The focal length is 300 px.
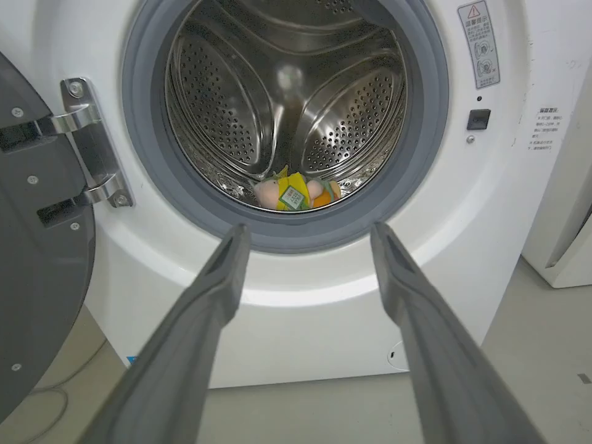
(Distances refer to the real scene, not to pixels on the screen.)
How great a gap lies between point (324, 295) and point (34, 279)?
13.06 inches

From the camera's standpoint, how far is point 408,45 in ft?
0.92

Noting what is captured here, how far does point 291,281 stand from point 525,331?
55.7 cm

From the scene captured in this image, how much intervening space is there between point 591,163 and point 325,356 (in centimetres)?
64.4

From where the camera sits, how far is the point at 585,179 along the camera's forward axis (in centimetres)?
56.1

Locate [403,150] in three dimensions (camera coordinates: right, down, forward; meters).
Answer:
(0.134, -0.090, 0.367)

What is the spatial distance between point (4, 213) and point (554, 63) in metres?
0.53

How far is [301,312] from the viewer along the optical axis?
0.45 m

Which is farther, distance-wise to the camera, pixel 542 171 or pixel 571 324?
pixel 571 324

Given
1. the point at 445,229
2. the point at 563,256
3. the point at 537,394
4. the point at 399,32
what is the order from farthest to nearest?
the point at 563,256, the point at 537,394, the point at 445,229, the point at 399,32

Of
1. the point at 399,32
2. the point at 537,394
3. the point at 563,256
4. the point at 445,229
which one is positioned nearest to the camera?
the point at 399,32

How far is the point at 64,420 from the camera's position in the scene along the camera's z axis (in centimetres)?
56.9

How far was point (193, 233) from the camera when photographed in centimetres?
39.9

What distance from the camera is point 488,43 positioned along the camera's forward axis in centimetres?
27.5

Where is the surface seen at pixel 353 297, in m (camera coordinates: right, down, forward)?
(0.082, 0.109, 0.432)

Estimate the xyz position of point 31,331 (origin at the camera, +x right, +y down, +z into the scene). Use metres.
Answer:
(-0.271, 0.112, 0.316)

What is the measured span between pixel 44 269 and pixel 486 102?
19.17 inches

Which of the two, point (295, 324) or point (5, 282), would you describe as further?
point (295, 324)

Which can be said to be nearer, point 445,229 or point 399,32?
point 399,32

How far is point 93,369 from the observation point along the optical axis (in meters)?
0.66

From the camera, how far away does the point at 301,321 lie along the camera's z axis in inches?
18.13

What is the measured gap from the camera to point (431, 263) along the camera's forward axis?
1.307ft

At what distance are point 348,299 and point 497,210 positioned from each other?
9.03 inches
